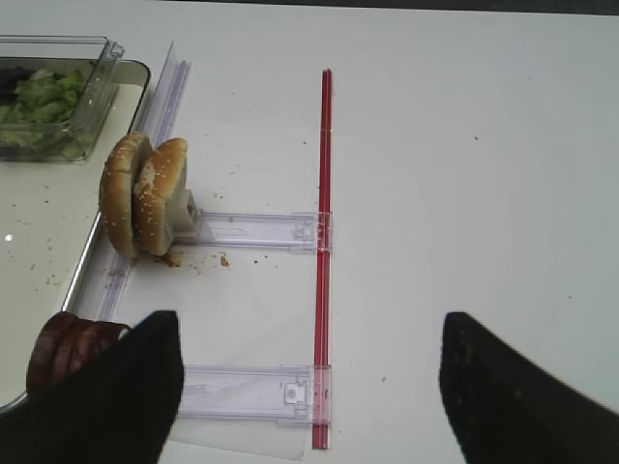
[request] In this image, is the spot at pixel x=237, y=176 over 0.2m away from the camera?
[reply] Yep.
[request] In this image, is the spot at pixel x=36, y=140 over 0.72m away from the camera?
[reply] Nope.
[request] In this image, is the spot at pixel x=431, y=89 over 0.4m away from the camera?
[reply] Yep.
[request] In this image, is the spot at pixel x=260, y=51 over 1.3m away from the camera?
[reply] Nope.
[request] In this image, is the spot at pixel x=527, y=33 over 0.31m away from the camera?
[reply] Yep.
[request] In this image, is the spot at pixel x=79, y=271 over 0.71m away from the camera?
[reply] Nope.
